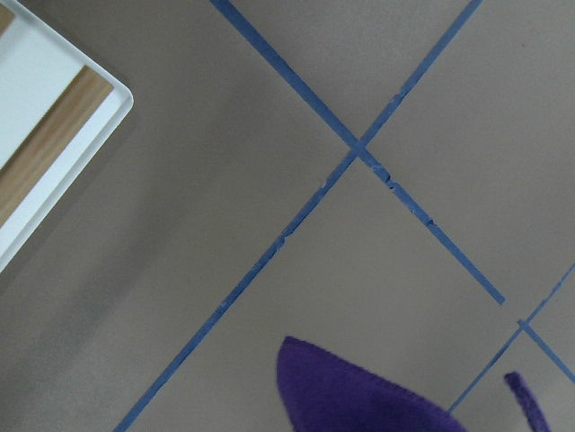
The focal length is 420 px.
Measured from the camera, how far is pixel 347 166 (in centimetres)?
38.1

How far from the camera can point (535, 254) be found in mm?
536

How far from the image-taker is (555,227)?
53.3 centimetres

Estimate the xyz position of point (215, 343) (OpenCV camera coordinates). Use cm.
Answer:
(-6.8, 11.7, 39.3)

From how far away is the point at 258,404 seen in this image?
44.2 centimetres

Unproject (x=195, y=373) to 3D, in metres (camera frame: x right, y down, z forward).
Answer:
(-0.088, 0.146, 0.396)

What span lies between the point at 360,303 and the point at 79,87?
0.345 m

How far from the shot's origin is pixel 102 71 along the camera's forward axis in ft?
0.912

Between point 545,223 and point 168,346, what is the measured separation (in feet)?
1.534

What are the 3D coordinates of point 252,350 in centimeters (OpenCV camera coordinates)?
(-3.5, 13.0, 41.3)

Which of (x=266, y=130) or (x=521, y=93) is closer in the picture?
(x=266, y=130)

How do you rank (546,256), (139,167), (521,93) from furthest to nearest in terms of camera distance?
(546,256) → (521,93) → (139,167)

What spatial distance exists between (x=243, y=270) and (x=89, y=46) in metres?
0.210

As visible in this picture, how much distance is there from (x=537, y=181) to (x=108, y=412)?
1.691ft

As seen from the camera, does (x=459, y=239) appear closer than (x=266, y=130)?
No

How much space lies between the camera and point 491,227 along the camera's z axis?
486mm

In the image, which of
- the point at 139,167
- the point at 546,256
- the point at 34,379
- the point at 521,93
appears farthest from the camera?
the point at 546,256

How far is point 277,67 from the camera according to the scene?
1.064 ft

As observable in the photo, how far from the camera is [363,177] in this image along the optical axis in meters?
0.392

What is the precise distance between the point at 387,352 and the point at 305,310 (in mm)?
140

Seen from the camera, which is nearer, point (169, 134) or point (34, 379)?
point (169, 134)

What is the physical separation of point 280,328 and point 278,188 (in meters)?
0.146

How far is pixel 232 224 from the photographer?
0.356 meters
